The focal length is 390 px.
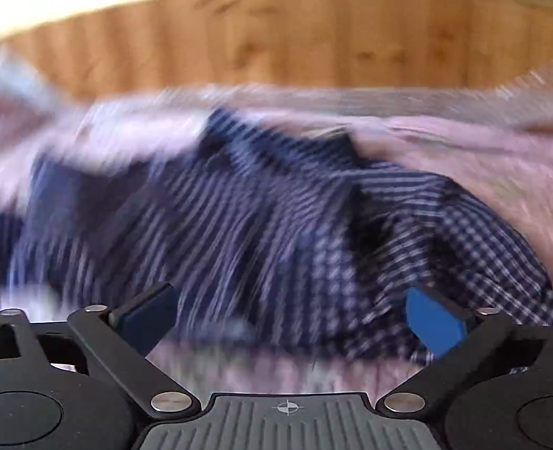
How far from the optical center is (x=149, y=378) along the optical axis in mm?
66

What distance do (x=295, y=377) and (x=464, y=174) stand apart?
0.293 meters

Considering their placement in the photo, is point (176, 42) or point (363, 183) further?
point (176, 42)

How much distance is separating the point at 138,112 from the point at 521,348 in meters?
0.669

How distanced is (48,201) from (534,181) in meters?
0.512

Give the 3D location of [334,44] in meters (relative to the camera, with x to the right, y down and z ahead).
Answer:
(0.078, -0.246, 0.496)

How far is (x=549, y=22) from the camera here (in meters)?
0.381

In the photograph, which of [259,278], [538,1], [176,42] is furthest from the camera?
[176,42]

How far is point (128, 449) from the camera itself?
48mm

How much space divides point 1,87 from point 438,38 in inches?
30.69

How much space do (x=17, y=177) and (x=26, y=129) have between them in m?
0.184

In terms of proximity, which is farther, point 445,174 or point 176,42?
point 176,42

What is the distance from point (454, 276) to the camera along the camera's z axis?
0.913 ft

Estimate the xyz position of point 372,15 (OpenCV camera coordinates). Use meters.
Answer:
(0.125, -0.274, 0.455)

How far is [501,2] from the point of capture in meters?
0.390

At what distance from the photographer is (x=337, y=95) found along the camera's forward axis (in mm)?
521

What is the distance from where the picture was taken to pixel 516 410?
0.165 feet

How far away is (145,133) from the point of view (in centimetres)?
60.4

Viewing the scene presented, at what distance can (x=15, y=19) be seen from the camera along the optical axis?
57.4 centimetres

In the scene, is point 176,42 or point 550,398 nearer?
point 550,398

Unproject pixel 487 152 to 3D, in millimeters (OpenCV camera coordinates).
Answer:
(256, -84, 425)

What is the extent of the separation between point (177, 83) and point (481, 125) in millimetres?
462

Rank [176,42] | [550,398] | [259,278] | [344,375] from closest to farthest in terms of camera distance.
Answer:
[550,398], [344,375], [259,278], [176,42]
